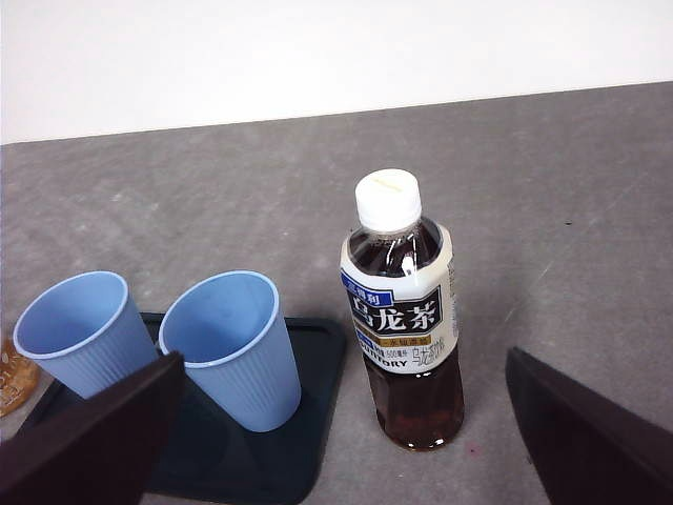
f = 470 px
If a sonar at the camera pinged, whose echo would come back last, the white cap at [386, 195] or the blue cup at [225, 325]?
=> the blue cup
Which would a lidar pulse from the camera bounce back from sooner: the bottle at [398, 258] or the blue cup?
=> the bottle
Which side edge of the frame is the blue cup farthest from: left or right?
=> right
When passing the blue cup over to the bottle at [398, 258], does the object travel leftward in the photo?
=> no
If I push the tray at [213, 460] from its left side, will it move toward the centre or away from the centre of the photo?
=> toward the centre
